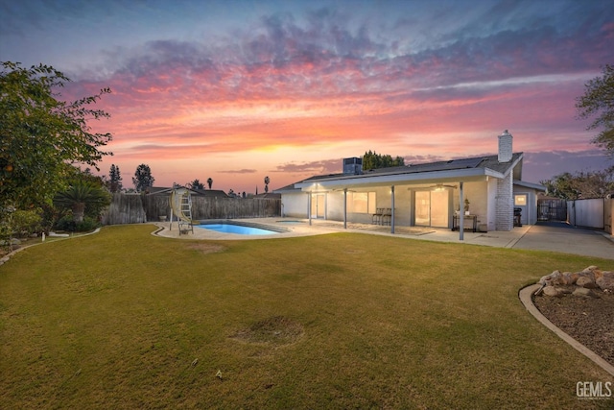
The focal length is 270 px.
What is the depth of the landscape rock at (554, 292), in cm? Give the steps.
Opposite edges: (542, 290), (563, 293)
True size ~ 32.9 cm
Apparent size = sqrt((563 - 542)**2 + (293 - 290)**2) = 21 px
Depth = focal length * true size / apparent size = 270 * 32.9 / 21 = 423.0 cm
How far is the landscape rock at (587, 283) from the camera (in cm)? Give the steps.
Opposite edges: (576, 280), (596, 285)
True size ~ 34.4 cm
Apparent size = sqrt((596 - 576)**2 + (285 - 280)**2) = 21 px
Depth = focal length * true size / apparent size = 270 * 34.4 / 21 = 442.3 cm
